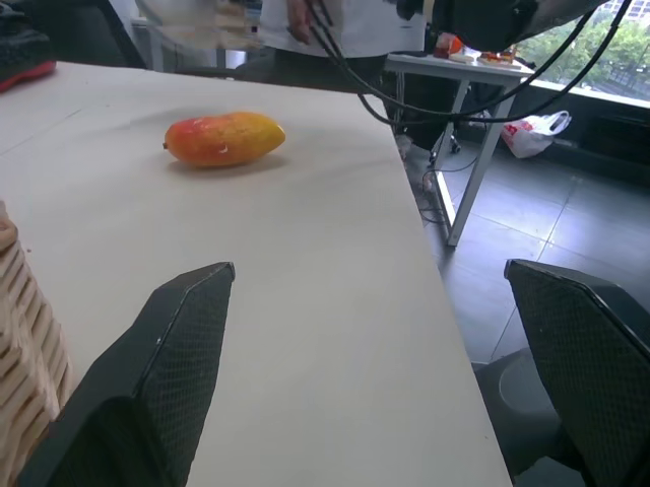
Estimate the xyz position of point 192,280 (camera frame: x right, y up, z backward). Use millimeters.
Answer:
(-26, -7, -80)

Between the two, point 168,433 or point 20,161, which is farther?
point 20,161

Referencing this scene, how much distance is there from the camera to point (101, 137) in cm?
39.6

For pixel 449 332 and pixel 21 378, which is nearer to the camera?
pixel 21 378

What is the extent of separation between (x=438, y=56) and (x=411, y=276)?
0.991 m

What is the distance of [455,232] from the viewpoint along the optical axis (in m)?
1.406

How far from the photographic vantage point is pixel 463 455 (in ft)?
0.564

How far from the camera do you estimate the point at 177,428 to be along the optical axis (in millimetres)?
65

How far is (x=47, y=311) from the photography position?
145 millimetres

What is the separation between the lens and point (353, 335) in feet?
0.729

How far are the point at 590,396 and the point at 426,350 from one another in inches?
6.00

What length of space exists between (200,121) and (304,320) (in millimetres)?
227

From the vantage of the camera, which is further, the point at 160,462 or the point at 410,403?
the point at 410,403

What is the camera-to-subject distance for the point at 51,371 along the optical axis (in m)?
0.145

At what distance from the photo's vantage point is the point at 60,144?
37.8cm

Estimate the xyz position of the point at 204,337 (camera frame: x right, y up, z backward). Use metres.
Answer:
(-0.024, -0.018, -0.079)

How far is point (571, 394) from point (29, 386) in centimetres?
14.5

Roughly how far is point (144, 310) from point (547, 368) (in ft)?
0.267

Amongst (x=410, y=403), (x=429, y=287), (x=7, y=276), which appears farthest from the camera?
(x=429, y=287)

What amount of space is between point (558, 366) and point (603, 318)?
0.017 m

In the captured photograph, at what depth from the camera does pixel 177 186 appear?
332mm

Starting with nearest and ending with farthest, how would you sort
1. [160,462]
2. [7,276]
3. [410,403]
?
[160,462] < [7,276] < [410,403]

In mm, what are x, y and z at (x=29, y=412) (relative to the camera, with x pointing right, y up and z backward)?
(-90, -51, -121)
